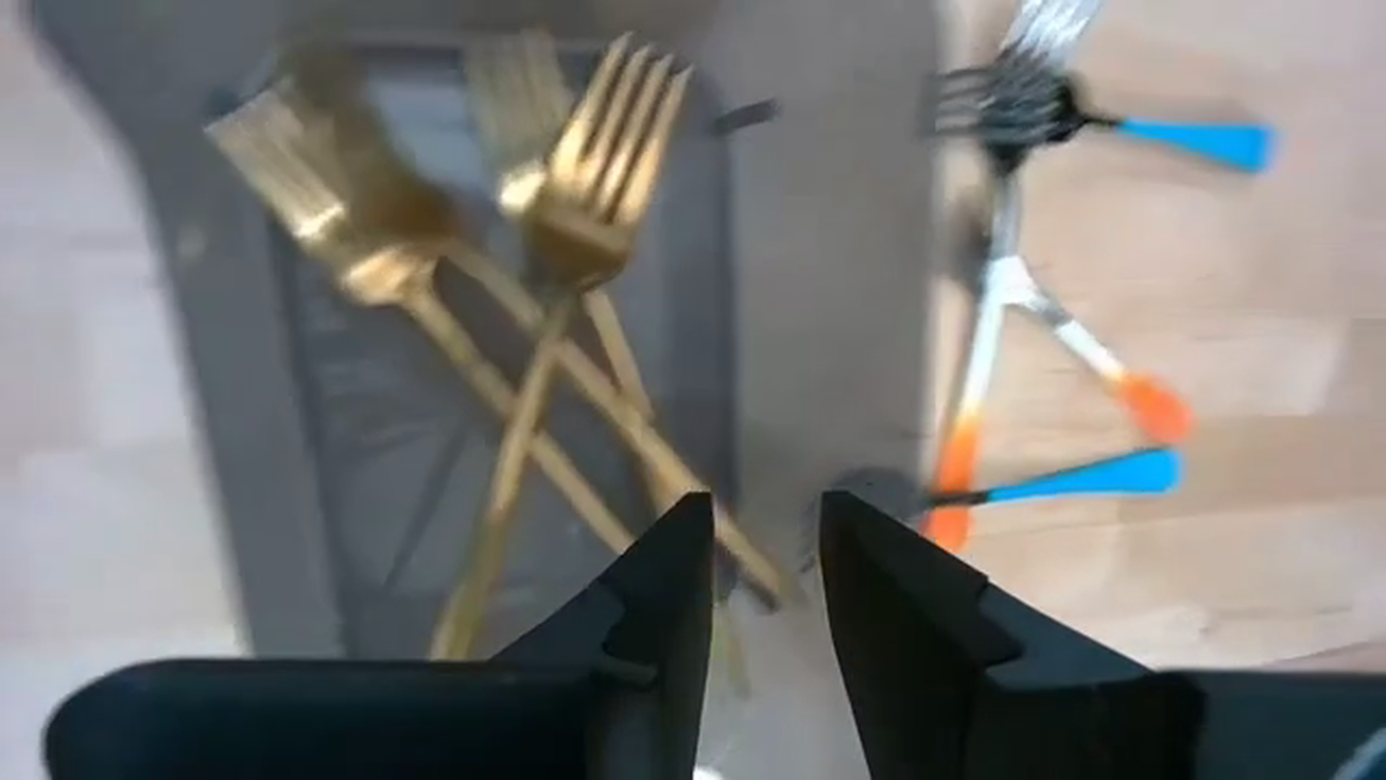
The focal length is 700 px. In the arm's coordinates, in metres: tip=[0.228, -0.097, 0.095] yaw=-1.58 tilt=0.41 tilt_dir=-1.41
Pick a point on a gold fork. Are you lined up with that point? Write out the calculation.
Gold fork: pixel (594, 196)
Spot straight below the gripper: (588, 369)
Gap right in the image ≈ 0.001 m
Gap up in the image ≈ 0.048 m
Image right, in the arm's axes = (cos(yaw), sin(yaw)) = (cos(-1.58), sin(-1.58)) = (-0.009, -1.000)
Image up, in the arm's axes = (-sin(yaw), cos(yaw)) = (1.000, -0.009)
Move = gap right * image right + gap up * image up = 0.001 * (-0.009, -1.000) + 0.048 * (1.000, -0.009) = (0.048, -0.001) m
New position = tip + move = (0.228, -0.097) + (0.048, -0.001) = (0.276, -0.098) m
Distance to move = sqrt(0.048^2 + (-0.001)^2) = 0.048 m
Lined up (within 0.02 m)? 0.048 >= 0.02, so no
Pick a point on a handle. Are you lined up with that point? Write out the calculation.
Handle: pixel (1235, 144)
Spot straight below the gripper: (588, 369)
Gap right in the image ≈ 0.260 m
Gap up in the image ≈ 0.068 m
Image right, in the arm's axes = (cos(yaw), sin(yaw)) = (cos(-1.58), sin(-1.58)) = (-0.009, -1.000)
Image up, in the arm's axes = (-sin(yaw), cos(yaw)) = (1.000, -0.009)
Move = gap right * image right + gap up * image up = 0.260 * (-0.009, -1.000) + 0.068 * (1.000, -0.009) = (0.066, -0.261) m
New position = tip + move = (0.228, -0.097) + (0.066, -0.261) = (0.294, -0.358) m
Distance to move = sqrt(0.066^2 + (-0.261)^2) = 0.269 m
Lined up (within 0.02 m)? 0.269 >= 0.02, so no
